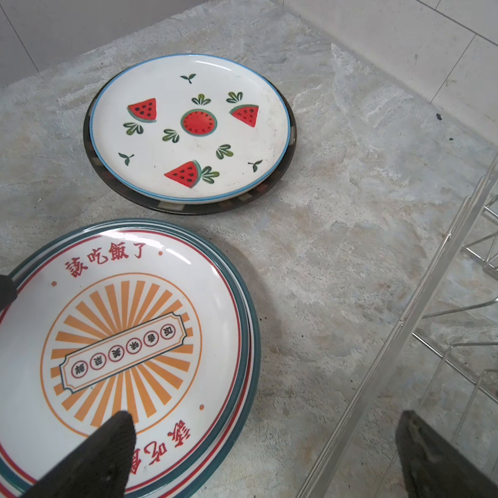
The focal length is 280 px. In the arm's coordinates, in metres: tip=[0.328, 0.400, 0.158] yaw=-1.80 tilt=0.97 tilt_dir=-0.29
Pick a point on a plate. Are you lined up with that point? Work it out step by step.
Plate: pixel (190, 123)
Going straight down, the gripper lands at: (242, 429)
Error right in the image ≈ -0.062 m
Error up in the image ≈ 0.280 m
Image right, in the arm's axes = (cos(yaw), sin(yaw)) = (cos(-1.80), sin(-1.80)) = (-0.227, -0.974)
Image up, in the arm's axes = (-sin(yaw), cos(yaw)) = (0.974, -0.227)
Move = error right * image right + error up * image up = -0.062 * (-0.227, -0.974) + 0.280 * (0.974, -0.227) = (0.287, -0.003) m
New position = tip + move = (0.328, 0.400) + (0.287, -0.003) = (0.615, 0.397) m
Distance to move = sqrt(0.287^2 + (-0.003)^2) = 0.287 m
Lined up (within 0.02 m)? 0.287 >= 0.02, so no
